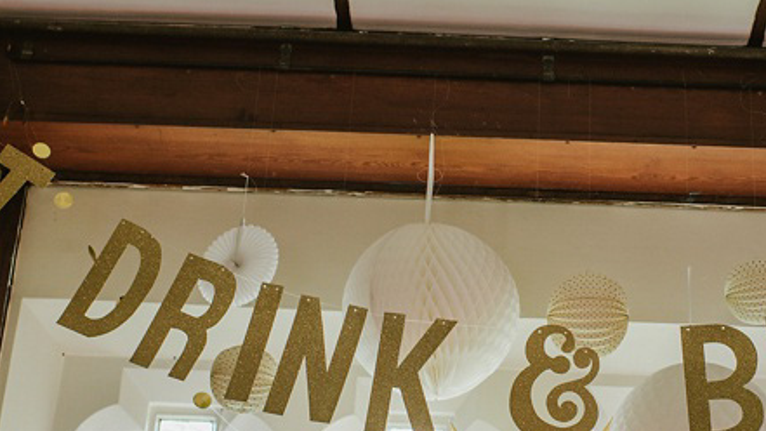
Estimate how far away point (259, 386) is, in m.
3.072
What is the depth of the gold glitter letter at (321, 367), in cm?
268.2
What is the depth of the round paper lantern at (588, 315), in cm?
300.4
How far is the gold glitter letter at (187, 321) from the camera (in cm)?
269.3
